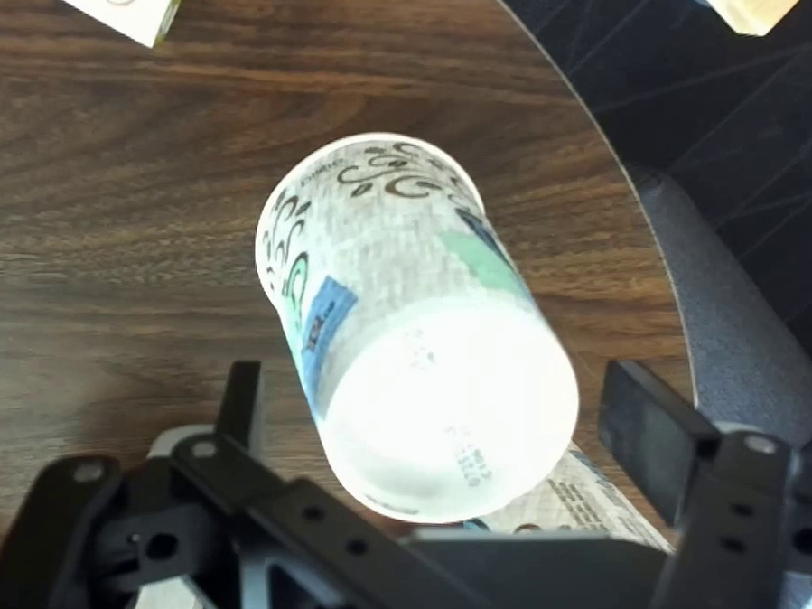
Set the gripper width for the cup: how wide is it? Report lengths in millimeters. around 58 millimetres
